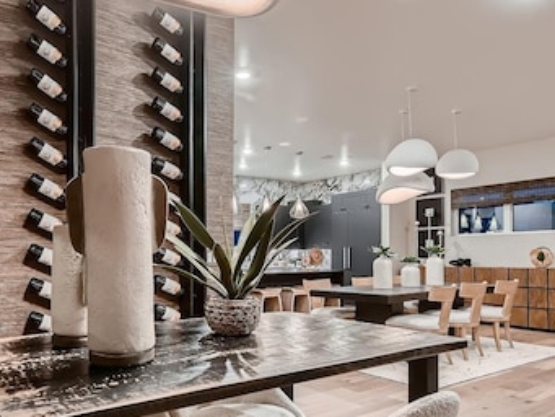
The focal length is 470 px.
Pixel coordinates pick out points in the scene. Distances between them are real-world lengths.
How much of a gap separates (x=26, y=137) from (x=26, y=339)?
49.8 inches

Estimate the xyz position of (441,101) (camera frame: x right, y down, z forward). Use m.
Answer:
(1.79, -1.17, 5.83)

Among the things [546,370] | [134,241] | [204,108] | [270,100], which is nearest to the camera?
[134,241]

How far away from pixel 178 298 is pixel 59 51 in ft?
4.63

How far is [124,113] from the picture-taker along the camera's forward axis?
2457mm

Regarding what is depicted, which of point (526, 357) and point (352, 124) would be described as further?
point (352, 124)

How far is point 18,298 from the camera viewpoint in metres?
1.98

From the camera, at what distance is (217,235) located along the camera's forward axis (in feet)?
8.90

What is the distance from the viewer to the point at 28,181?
81.5 inches

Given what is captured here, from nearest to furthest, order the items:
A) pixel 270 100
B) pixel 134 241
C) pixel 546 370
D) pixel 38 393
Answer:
pixel 38 393 → pixel 134 241 → pixel 546 370 → pixel 270 100

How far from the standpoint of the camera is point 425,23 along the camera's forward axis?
388 cm

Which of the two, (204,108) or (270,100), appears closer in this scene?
(204,108)

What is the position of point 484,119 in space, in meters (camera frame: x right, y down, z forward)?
(2.55, -1.08, 6.64)

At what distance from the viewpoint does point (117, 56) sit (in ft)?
8.07

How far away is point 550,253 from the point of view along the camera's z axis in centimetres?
718

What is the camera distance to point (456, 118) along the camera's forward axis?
6.53 m

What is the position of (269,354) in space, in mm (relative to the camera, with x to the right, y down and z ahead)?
(-22, 334, 1060)

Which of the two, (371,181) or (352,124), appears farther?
(371,181)

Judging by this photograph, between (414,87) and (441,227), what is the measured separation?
3.98 meters

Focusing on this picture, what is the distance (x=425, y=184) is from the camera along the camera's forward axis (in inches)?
208

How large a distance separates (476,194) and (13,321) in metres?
7.79

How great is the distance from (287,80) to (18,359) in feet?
14.1

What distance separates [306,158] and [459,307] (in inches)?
136
